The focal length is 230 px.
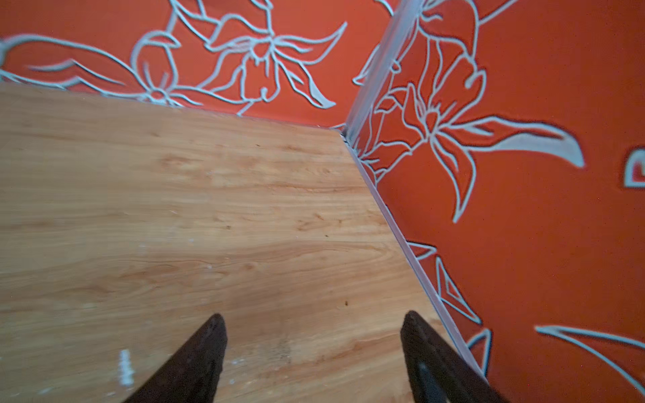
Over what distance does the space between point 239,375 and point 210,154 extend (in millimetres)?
312

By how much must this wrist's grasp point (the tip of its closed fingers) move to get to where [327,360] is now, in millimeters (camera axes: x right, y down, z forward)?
(15, 122, 157)

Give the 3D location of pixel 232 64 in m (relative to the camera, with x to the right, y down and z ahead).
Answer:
(-0.169, -0.250, 0.463)

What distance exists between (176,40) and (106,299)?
408 millimetres

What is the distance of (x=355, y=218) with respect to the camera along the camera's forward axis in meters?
0.413

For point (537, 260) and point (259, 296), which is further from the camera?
point (537, 260)

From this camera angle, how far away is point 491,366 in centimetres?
34.3

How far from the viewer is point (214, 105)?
0.507m

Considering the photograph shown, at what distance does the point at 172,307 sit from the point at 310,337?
0.153 m

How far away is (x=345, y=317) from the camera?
28.9 centimetres

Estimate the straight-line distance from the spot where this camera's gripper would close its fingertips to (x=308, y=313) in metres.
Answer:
0.203

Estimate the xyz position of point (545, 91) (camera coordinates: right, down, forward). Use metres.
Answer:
(0.296, -0.124, 0.289)

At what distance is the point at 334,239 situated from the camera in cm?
36.5

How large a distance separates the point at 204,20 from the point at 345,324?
0.517 m

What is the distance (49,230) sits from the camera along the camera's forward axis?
9.68 inches

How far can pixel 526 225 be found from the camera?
1.002ft

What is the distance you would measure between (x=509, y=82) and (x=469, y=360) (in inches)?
15.84

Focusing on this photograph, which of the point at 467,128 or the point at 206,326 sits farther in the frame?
the point at 467,128

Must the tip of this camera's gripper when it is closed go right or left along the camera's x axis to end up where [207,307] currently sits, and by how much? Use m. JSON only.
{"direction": "left", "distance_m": 0.116}

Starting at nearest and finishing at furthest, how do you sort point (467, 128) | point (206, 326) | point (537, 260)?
1. point (206, 326)
2. point (537, 260)
3. point (467, 128)

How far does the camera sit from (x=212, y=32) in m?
0.417

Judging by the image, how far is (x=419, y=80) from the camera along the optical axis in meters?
0.462

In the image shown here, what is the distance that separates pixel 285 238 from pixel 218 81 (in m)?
0.354

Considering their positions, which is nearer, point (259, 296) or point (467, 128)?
point (259, 296)

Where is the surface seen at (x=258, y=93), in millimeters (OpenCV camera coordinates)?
(-130, -217, 518)

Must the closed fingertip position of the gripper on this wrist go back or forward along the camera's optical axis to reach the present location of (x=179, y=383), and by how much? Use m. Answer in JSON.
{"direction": "back", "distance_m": 0.032}

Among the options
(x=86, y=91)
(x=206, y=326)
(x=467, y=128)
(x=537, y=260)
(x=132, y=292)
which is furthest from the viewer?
(x=86, y=91)
